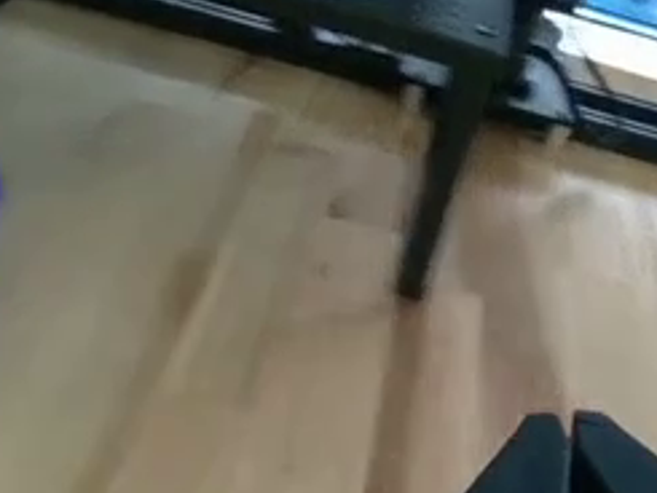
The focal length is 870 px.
Question: I need the actual distance from the spot at (x=341, y=483) to the spot at (x=610, y=81), not the on-screen one.
Answer: around 498 mm

Question: What is the distance between the camera and the spot at (x=585, y=111)?
Answer: around 632 mm

Question: Is the spot at (x=341, y=483) nearer to the point the photo was taken from than the spot at (x=642, y=475)? True or false?
Answer: false

Question: Can you tell how far the spot at (x=457, y=430) is from the camera?
Answer: around 364 mm

Question: How far is the spot at (x=71, y=314) away from the spot at (x=170, y=411)?
Answer: around 67 mm

Question: which of the spot at (x=610, y=81) and the spot at (x=71, y=314) does the camera see from farther away
Answer: the spot at (x=610, y=81)

